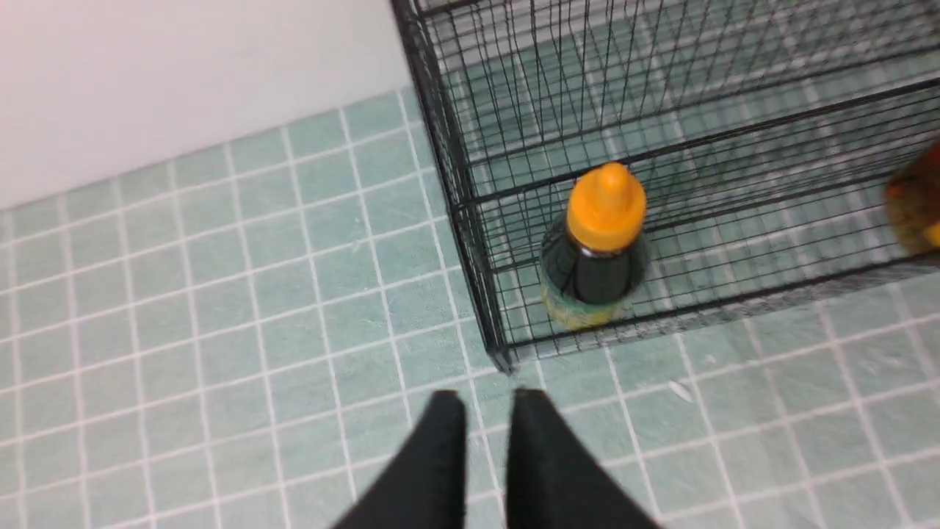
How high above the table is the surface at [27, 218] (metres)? 0.000
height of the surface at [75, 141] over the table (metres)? 0.059
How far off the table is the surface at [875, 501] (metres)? 0.000
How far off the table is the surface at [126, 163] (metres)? 0.016
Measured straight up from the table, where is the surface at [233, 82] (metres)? 0.074
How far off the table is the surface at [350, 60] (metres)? 0.060
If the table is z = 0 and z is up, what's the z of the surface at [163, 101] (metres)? 0.075
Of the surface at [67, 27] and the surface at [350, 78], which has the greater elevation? surface at [67, 27]
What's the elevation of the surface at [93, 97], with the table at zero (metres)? 0.098
